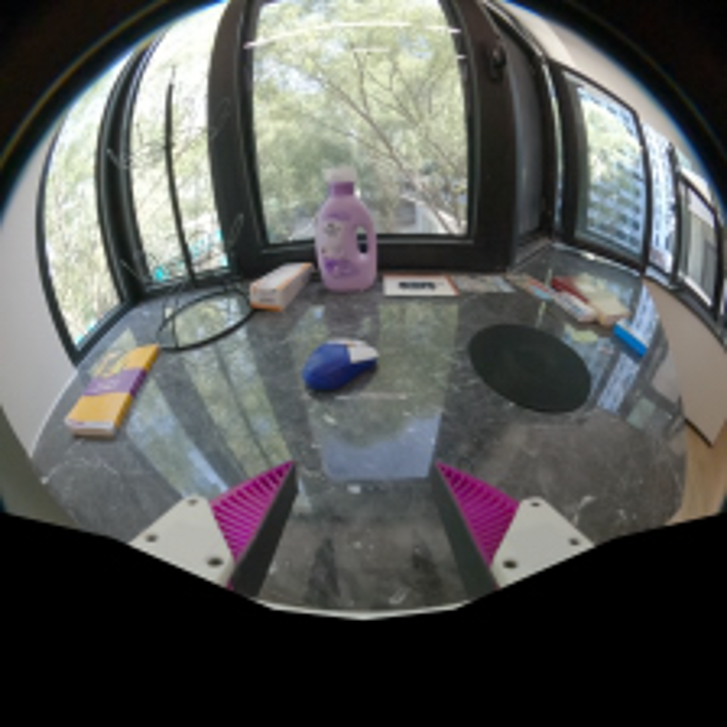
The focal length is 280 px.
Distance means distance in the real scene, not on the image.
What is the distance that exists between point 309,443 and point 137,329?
643 millimetres

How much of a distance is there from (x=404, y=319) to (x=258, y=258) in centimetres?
43.3

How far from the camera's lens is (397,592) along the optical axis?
17.0 centimetres

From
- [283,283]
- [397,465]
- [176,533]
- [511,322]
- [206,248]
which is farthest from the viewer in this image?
[206,248]

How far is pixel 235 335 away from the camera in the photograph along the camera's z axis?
1.634 feet

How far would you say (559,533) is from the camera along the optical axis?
0.07m

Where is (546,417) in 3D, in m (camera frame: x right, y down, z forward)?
(0.233, 0.070, 0.303)

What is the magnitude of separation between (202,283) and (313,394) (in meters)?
0.60

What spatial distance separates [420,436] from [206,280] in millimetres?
734

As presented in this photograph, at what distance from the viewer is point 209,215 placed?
2.017 ft

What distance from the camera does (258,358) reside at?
43.6 centimetres

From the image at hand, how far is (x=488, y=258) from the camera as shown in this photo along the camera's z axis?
2.166ft

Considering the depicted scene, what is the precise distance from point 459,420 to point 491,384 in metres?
0.08

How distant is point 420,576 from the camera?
18.0 cm

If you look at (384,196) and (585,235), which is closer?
(384,196)

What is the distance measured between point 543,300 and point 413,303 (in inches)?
12.79

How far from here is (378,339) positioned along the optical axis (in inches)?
18.08

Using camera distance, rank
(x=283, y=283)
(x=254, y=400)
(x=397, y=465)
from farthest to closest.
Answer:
(x=283, y=283), (x=254, y=400), (x=397, y=465)

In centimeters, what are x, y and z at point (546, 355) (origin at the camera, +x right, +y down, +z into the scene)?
(30.1, -1.2, 39.8)

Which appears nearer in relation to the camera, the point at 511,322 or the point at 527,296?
the point at 511,322

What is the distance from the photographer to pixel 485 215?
583 mm

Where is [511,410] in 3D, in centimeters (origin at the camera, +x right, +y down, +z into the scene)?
(18.4, 6.0, 31.8)
